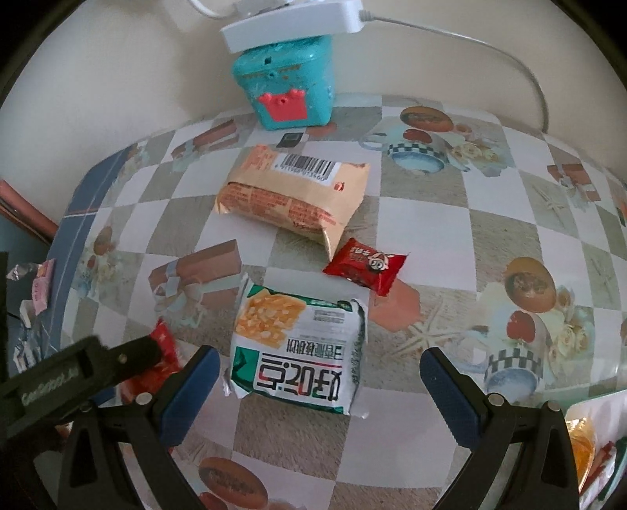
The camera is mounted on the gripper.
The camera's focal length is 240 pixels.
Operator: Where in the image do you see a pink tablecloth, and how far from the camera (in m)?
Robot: I can't spot any pink tablecloth.
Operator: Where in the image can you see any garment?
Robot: I don't see the garment anywhere in the frame.
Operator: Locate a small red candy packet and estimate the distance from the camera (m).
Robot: x=364, y=265, 0.12 m
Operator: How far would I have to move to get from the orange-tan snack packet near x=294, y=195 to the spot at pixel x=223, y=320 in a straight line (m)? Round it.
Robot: 0.09 m
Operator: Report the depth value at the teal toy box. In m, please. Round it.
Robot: 0.15 m
